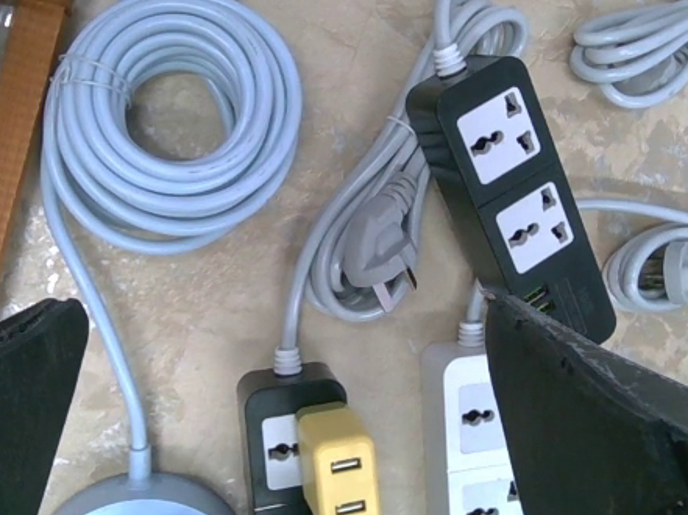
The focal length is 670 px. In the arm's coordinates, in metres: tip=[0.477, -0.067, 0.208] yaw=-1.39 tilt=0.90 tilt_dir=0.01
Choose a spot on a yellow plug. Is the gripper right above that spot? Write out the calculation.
Yellow plug: at (337, 467)
Spot straight below the gripper: (219, 269)
Error right in the image ≈ 0.042 m
Error up in the image ≈ -0.076 m
Image right, in the arm's axes = (cos(yaw), sin(yaw)) = (cos(-1.39), sin(-1.39)) = (0.180, -0.984)
Image up, in the arm's axes = (-sin(yaw), cos(yaw)) = (0.984, 0.180)
Move = error right × image right + error up × image up = 0.042 × (0.180, -0.984) + (-0.076) × (0.984, 0.180) = (-0.067, -0.055) m
Goal = tip + move = (0.477, -0.067) + (-0.067, -0.055) = (0.410, -0.122) m
Distance to move = √((-0.067)² + (-0.055)²) = 0.087 m
Lined up (within 0.02 m)? 0.087 ≥ 0.02, so no
